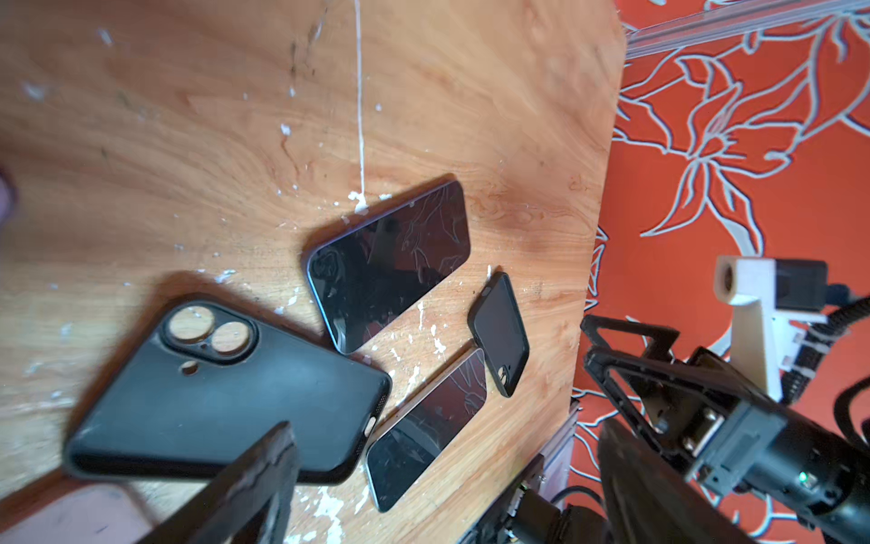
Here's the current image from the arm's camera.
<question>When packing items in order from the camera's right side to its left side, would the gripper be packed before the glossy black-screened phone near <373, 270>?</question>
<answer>yes</answer>
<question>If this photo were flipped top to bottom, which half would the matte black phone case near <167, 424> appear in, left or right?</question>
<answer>left</answer>
